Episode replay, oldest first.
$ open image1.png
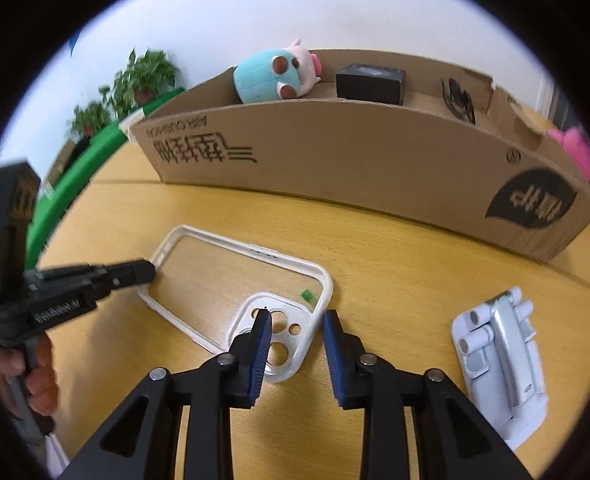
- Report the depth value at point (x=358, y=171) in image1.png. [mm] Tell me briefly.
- About 135 mm from the camera.
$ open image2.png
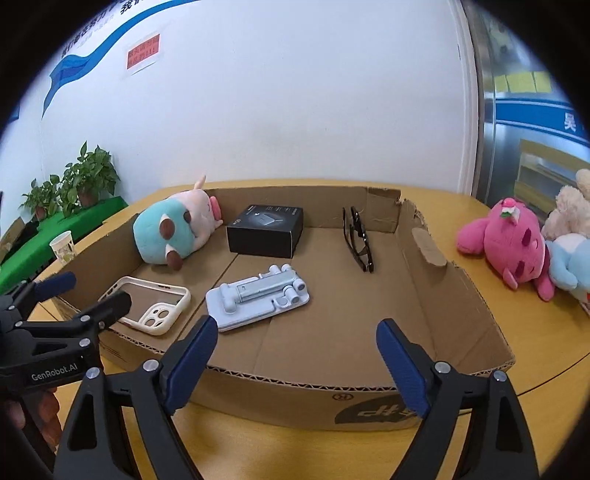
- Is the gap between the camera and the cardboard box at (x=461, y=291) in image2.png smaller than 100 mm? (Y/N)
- N.
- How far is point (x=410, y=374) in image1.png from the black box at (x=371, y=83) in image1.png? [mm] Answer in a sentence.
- The distance is about 346 mm.
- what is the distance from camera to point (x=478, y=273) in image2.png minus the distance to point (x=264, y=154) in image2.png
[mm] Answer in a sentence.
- I'd say -512 mm.
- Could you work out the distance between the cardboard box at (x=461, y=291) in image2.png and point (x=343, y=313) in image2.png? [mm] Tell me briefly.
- Approximately 123 mm.
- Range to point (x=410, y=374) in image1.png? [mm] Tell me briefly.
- 68 mm from the camera.
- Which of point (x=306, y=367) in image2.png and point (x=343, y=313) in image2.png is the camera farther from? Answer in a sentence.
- Point (x=343, y=313) in image2.png sits farther back.
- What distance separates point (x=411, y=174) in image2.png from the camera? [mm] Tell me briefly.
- Somewhere near 743 mm.
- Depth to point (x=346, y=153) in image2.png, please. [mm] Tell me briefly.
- Roughly 750 mm.
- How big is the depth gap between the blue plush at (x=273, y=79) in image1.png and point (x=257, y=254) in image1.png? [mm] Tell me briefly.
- by 69 mm
